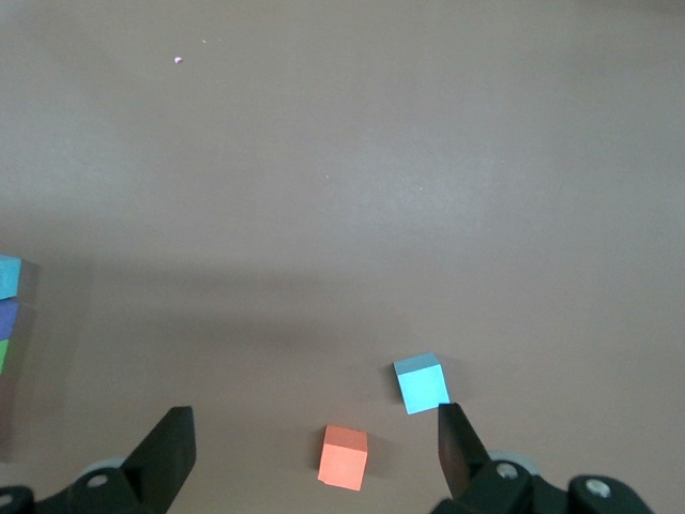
<question>Distance of the cyan foam cube at (x=420, y=374) from the lens?
A: 0.826 meters
B: 0.569 meters</question>
<answer>B: 0.569 meters</answer>
<question>In which lateral direction, left or right, does the cyan foam cube at (x=420, y=374) sit relative to the gripper?
A: right
B: left</question>
<answer>A: right</answer>
